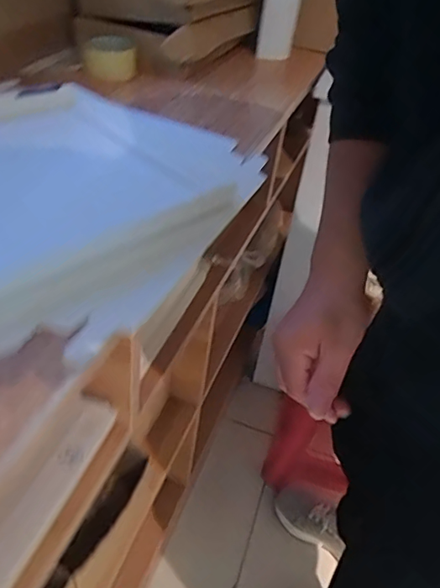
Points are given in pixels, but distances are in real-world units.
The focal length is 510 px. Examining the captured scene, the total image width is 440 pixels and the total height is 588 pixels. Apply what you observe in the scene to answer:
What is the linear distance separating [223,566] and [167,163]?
857 millimetres

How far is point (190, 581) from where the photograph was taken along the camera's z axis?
3.391 ft

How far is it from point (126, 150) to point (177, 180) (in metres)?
0.100

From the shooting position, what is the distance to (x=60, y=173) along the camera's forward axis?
638 mm

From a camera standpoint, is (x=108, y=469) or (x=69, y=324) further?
(x=108, y=469)

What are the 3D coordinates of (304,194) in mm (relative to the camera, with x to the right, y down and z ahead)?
(168, -198, 1018)

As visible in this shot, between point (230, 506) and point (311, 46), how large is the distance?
1.020 metres

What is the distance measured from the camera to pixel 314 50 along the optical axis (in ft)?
3.396

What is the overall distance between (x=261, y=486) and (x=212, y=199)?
0.932 m

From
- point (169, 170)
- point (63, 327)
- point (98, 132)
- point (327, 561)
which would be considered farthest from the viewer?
point (327, 561)

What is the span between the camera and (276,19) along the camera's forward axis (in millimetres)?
983

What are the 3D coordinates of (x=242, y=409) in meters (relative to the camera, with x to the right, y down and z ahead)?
(0.062, 0.325, 1.441)

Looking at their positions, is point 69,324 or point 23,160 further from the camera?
point 23,160

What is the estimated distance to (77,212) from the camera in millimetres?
677

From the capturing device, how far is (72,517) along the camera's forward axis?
0.449m

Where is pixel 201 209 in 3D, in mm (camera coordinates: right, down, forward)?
(-19, -88, 527)

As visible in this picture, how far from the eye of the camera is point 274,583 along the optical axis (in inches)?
55.91

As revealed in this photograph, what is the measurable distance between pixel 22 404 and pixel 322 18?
0.982 meters

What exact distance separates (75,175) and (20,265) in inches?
5.37

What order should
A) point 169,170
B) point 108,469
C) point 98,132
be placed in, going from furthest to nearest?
point 169,170 > point 98,132 > point 108,469

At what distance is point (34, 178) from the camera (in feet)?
2.041

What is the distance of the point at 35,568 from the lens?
415 mm

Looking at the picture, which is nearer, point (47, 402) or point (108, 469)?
point (47, 402)
